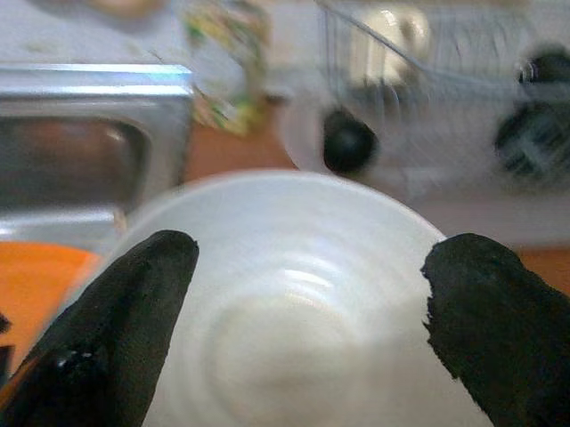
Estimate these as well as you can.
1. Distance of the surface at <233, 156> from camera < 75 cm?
Yes.
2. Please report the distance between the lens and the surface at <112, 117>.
40.3 cm.
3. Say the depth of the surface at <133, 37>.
45.1 cm.
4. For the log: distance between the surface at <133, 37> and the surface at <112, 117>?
12.4 cm.
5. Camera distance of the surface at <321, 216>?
20.9 cm.
